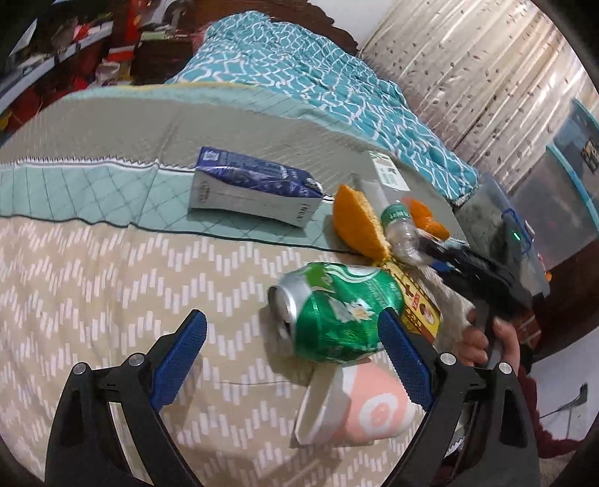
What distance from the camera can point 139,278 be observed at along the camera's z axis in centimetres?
15.2

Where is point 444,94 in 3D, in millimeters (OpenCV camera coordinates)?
(1068, -1122, 1079)

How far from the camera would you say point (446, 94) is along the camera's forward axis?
1.070 metres

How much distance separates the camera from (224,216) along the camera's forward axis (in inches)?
8.55

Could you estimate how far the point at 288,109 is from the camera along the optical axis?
16.60 inches

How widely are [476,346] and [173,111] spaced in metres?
0.564

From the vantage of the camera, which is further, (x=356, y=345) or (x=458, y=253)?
(x=458, y=253)

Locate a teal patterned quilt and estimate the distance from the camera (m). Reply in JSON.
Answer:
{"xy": [318, 75], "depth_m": 0.932}

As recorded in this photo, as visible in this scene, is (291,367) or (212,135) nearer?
(291,367)

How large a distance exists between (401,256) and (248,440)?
242 millimetres

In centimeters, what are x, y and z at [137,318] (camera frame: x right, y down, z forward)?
(-11.6, 4.9, 13.7)

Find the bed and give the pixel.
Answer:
(94, 262)

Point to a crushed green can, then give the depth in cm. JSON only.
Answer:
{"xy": [337, 311], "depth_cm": 14.7}

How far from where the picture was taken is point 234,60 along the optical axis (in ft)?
1.867

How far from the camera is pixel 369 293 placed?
17.6 centimetres

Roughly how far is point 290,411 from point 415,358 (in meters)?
0.124

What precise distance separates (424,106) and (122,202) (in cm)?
188.9

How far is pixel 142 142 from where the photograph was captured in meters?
0.226

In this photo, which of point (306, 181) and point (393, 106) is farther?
point (393, 106)

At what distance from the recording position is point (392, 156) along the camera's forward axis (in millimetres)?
511
